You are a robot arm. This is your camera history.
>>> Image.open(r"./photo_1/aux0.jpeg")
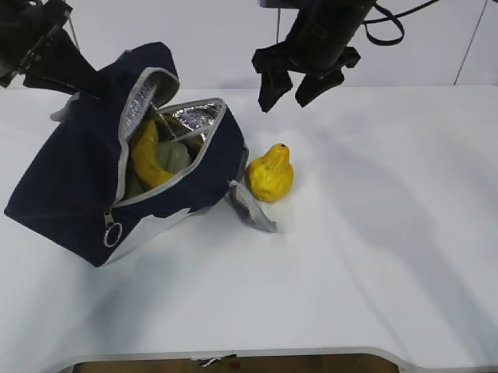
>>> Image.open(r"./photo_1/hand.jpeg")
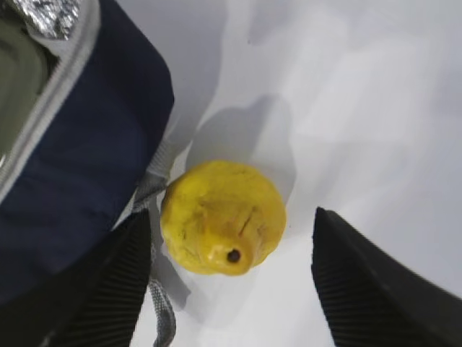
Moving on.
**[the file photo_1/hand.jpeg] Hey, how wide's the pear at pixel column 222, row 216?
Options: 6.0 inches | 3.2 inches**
3.2 inches

